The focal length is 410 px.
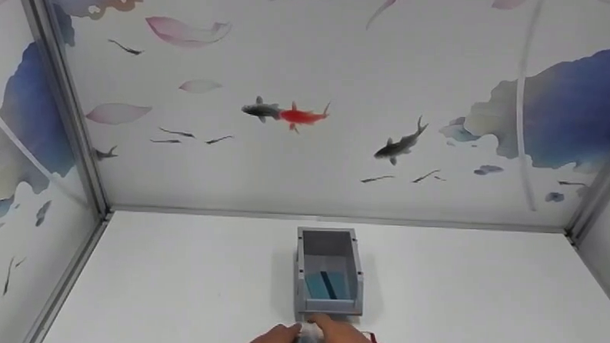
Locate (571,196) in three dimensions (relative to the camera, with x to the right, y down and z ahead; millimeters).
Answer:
(642, 61, 1019)

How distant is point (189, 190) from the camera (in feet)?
3.407

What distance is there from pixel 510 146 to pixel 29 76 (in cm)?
100.3

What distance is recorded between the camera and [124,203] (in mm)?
1054

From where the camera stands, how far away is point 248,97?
878 millimetres

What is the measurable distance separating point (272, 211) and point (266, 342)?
458 mm

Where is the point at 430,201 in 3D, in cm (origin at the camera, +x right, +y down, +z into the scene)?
(31.3, 7.5, 103.5)

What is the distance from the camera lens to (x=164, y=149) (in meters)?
0.962

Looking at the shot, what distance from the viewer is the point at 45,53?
76.9 cm

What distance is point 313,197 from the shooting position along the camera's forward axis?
1.040 metres

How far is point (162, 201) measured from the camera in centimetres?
105.7

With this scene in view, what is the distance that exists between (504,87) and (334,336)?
0.607 metres

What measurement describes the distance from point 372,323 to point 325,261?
174 mm

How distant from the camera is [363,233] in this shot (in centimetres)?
100.4

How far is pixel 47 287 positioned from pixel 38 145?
0.314 metres

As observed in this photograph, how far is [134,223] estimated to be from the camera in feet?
3.213

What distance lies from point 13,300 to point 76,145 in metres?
0.347

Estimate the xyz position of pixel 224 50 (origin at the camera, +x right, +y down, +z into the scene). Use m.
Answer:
(-0.162, -0.242, 0.820)
